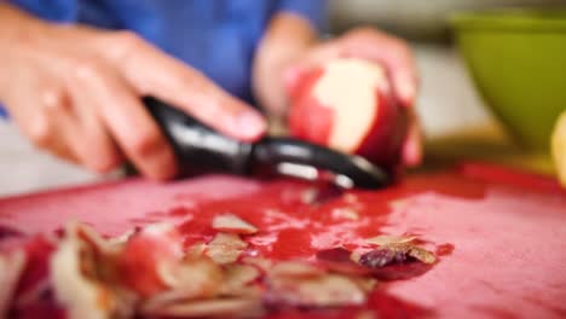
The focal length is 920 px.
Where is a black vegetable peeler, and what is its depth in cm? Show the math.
Pixel: (260, 154)
Edge pixels: (149, 110), (388, 183)
Span in pixels = √((388 - 149)² + (183 - 110)²) = 250 px
Actual span ≈ 15.5 cm
Depth = focal length × actual span / span in pixels = 920 × 15.5 / 250 = 57.0 cm
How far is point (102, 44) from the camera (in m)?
0.587
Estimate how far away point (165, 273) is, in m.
0.400
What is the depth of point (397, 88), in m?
0.623
